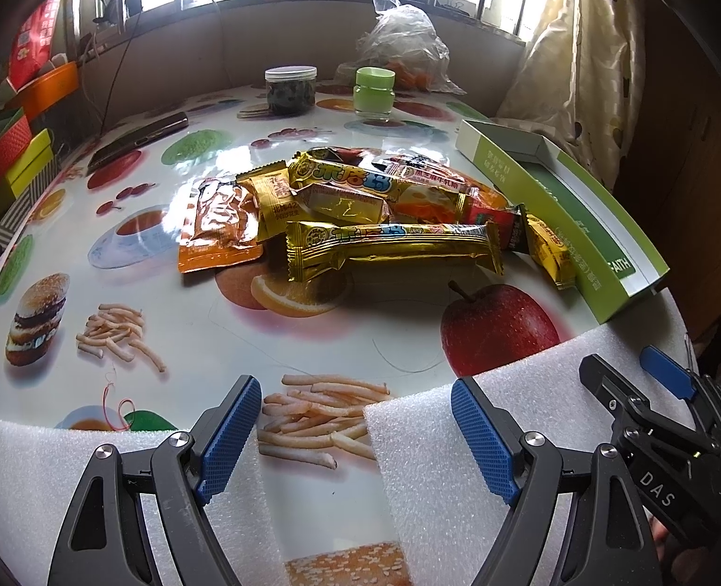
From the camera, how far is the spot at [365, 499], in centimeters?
9.4 cm

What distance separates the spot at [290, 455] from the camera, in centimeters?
10.2 cm

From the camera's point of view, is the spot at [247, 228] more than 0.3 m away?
Nope

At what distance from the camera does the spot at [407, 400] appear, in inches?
4.7 in

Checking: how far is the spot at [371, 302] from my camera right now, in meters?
0.152 m

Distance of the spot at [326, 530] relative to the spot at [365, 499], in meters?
0.021 m

